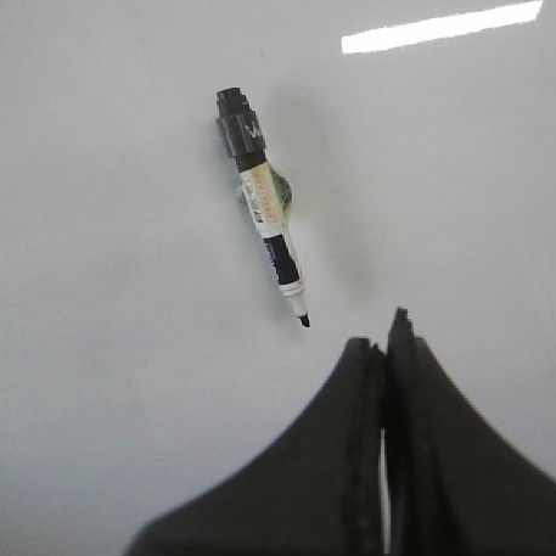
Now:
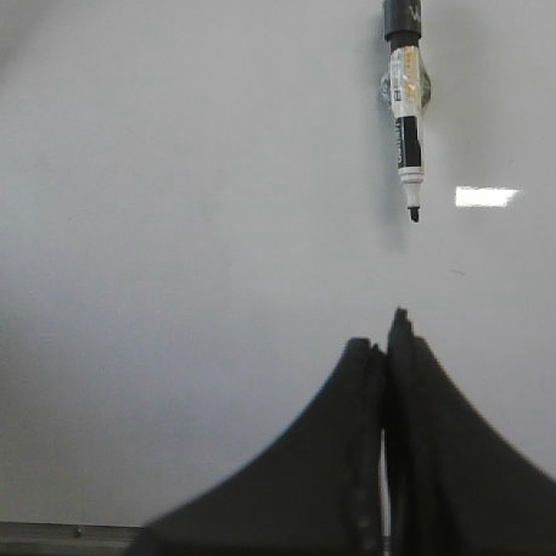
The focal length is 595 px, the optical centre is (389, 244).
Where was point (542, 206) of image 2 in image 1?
[418, 272]
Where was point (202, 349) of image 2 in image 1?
[133, 470]
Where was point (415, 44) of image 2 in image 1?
[262, 160]
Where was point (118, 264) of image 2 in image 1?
[22, 420]
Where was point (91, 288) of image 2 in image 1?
[4, 447]
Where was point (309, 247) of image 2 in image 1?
[208, 359]
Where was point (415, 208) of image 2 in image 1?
[304, 316]
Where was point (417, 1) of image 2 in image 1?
[252, 116]
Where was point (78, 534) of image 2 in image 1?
out of view
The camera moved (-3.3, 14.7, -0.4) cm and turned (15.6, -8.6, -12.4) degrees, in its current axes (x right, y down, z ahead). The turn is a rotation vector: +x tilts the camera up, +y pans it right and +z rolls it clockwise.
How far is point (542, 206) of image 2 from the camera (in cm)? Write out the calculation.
Match in image 1: (418, 272)
Lens distortion: small
Corrected for the turn = (418, 272) rotated by (-15.6, 8.6, 12.4) degrees = (487, 458)
Disparity in y = 458 − 206 = 252 px
Pixels from centre = 458 − 244 = 214 px
Depth = (focal length × move down − pixels from centre × move ahead) ÷ disparity = (595 × 14.7 − 214 × (-0.4)) ÷ 252 = (8746.5 − (-85.6)) ÷ 252 = 8832.1 ÷ 252 = 35.0 cm
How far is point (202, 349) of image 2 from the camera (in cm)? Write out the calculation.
Match in image 1: (133, 470)
Lens distortion: small
Corrected for the turn = (133, 470) rotated by (-15.6, 8.6, 12.4) degrees = (143, 599)
Disparity in y = 599 − 349 = 250 px
Pixels from centre = 599 − 244 = 355 px
Depth = (focal length × move down − pixels from centre × move ahead) ÷ disparity = (595 × 14.7 − 355 × (-0.4)) ÷ 250 = (8746.5 − (-142)) ÷ 250 = 8888.5 ÷ 250 = 35.6 cm
